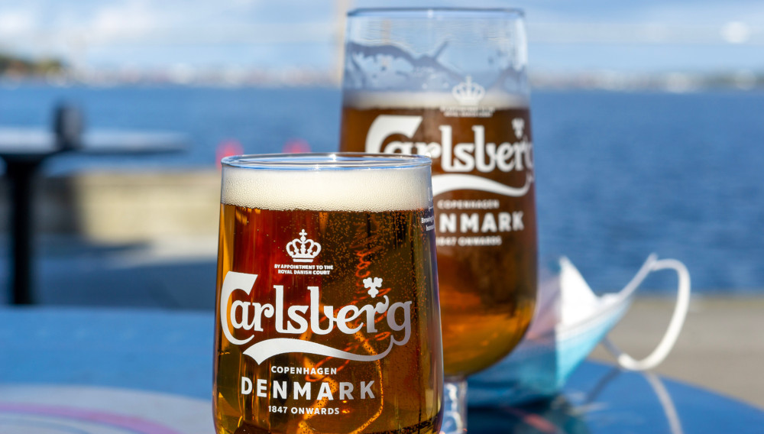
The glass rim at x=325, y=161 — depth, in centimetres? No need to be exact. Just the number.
44

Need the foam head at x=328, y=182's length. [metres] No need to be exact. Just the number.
0.06

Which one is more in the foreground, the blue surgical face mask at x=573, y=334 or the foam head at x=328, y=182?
foam head

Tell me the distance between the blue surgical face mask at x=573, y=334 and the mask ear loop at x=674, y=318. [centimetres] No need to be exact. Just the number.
7

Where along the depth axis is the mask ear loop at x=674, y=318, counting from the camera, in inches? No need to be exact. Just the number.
25

